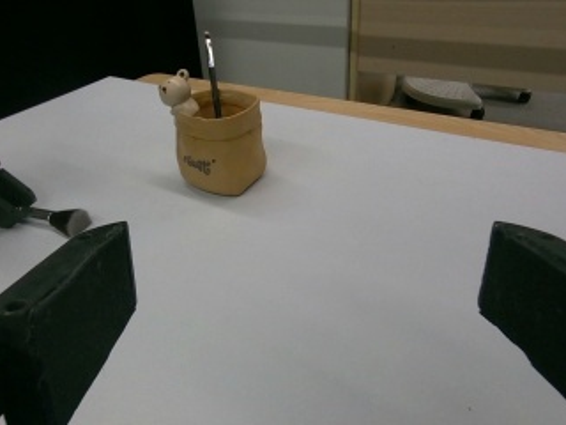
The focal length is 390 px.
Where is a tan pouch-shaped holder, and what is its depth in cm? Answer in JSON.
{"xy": [221, 156], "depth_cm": 32.9}
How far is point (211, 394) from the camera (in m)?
0.205
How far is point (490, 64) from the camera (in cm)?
127.7
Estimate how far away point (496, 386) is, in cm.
19.6
